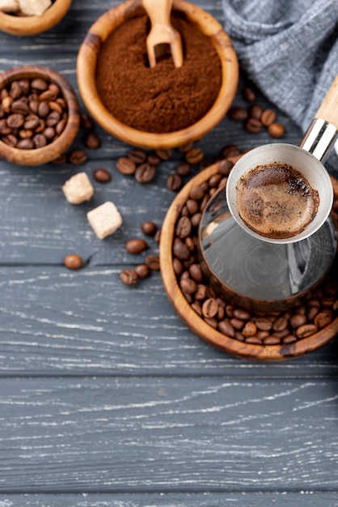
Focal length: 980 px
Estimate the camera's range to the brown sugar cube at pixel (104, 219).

That's 53.7 cm.

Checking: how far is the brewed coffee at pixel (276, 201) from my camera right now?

I'd estimate 44.9 cm.

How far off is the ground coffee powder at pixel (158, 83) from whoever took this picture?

Around 51.6 cm.

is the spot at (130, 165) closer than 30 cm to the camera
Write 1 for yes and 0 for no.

0

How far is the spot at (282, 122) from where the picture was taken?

Roughly 55.6 cm.

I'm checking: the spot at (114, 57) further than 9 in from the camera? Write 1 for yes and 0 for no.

1

